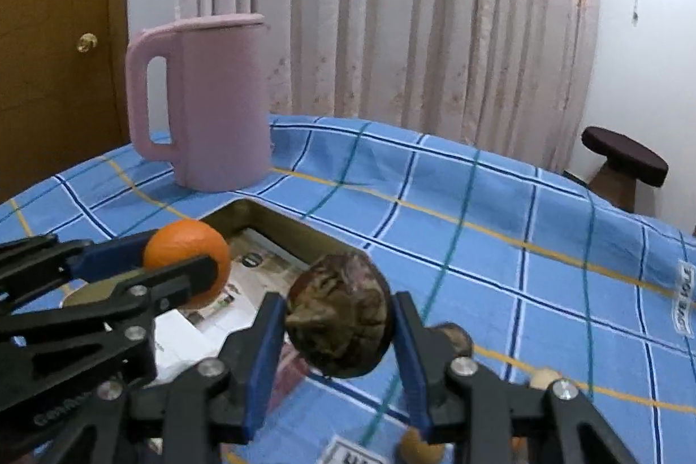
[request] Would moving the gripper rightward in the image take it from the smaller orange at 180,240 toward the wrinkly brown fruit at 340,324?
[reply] yes
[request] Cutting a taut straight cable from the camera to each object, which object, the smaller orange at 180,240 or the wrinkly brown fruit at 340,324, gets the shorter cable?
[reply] the wrinkly brown fruit
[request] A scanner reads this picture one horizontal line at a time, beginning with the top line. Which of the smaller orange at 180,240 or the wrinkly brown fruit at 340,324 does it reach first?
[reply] the smaller orange
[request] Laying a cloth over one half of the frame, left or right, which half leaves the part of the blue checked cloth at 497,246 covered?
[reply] right
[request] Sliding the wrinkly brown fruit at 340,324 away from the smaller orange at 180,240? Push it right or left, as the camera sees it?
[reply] right
